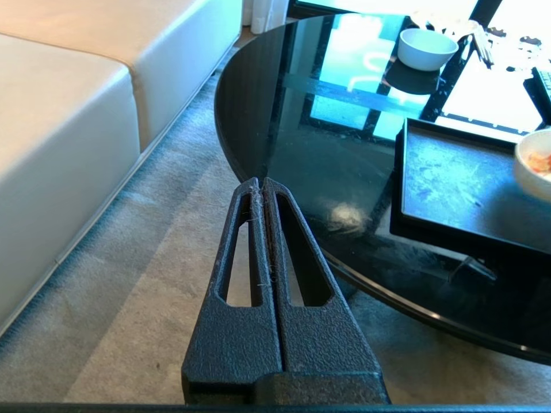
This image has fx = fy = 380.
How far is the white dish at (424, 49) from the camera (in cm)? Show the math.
True span ≈ 10.8 cm
Edge pixels: (399, 43), (450, 56)
Span in the image = √((450 - 399)² + (56 - 43)²) = 53 px
Depth = focal length × true span / span in the image = 380 × 10.8 / 53 = 77.4 cm
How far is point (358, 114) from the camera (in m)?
0.687
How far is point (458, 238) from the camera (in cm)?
49.5
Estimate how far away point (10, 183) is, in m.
0.577
